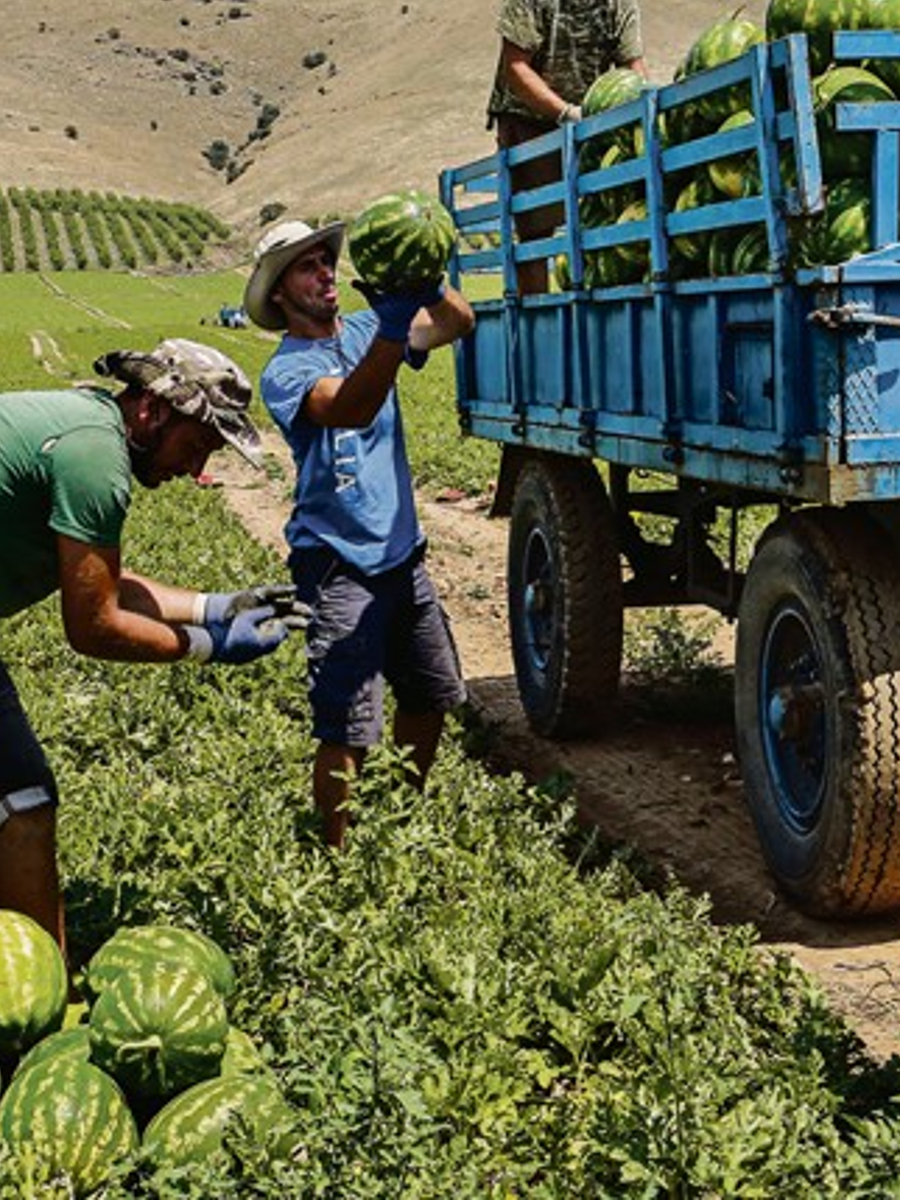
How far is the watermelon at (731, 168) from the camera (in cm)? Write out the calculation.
Edge pixels: (729, 115), (737, 199)
Actual span: about 31.8 cm
Span in the image = sqrt((737 - 729)^2 + (199 - 115)^2) = 84 px
Focal length: about 1620 px
Depth = focal length * actual span / span in the image = 1620 * 31.8 / 84 = 613.3 cm
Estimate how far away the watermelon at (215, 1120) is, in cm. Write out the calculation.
Edge pixels: (140, 1149), (284, 1098)
Actual span: about 37.6 cm
Span in the image = sqrt((284 - 140)^2 + (1149 - 1098)^2) = 153 px
Depth = focal length * actual span / span in the image = 1620 * 37.6 / 153 = 398.1 cm
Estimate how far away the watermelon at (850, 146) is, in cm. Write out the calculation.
Edge pixels: (851, 64), (851, 179)
Actual span: about 39.1 cm
Span in the image = 179 - 64 = 115 px
Depth = focal length * actual span / span in the image = 1620 * 39.1 / 115 = 550.8 cm
